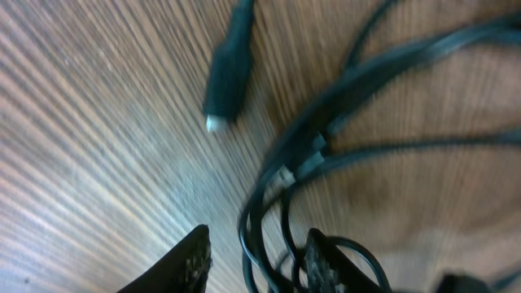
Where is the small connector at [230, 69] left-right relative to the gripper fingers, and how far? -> From here, 0.3 inches to the left.
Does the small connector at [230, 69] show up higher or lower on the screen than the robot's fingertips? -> The small connector at [230, 69] is higher in the image.
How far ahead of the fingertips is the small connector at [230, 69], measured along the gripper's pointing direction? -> I'd say 0.5 inches.
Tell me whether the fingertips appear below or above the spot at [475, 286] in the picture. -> The fingertips appear above the spot at [475, 286] in the picture.
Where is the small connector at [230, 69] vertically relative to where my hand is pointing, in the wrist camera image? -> The small connector at [230, 69] is 2.3 inches up.
